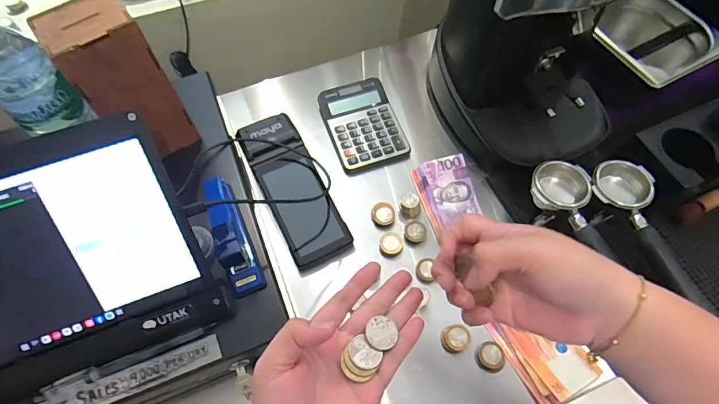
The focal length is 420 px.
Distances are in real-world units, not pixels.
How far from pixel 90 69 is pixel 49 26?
47 mm

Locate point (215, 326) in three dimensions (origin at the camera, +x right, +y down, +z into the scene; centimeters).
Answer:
(-14.3, 12.4, 41.3)

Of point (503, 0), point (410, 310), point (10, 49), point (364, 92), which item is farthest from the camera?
point (364, 92)

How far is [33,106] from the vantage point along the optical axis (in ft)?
1.27

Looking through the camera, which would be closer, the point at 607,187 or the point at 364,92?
the point at 607,187

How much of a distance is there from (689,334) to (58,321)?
0.49 metres

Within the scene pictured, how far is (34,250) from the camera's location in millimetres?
355

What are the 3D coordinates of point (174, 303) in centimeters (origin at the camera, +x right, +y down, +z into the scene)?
(-17.6, 9.7, 39.5)

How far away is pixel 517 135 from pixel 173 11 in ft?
1.80

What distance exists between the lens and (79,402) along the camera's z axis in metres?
0.38

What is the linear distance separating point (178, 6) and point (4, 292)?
473 mm

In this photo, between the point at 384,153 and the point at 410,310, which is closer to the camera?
the point at 410,310

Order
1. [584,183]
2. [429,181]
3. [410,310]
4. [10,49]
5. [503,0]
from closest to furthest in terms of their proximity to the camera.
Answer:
[410,310]
[10,49]
[503,0]
[584,183]
[429,181]

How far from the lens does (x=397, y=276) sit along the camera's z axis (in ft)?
1.11

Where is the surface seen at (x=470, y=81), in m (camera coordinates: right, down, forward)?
(0.155, -0.168, 0.583)

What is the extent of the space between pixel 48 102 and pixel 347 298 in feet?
1.11

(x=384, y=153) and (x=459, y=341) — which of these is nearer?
(x=459, y=341)

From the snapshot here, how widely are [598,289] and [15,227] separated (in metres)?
0.44

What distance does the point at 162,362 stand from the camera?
399 mm

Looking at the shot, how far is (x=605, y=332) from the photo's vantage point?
0.26m

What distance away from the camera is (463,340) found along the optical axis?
19.29 inches

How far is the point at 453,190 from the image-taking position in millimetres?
588

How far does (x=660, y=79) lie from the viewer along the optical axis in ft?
1.86
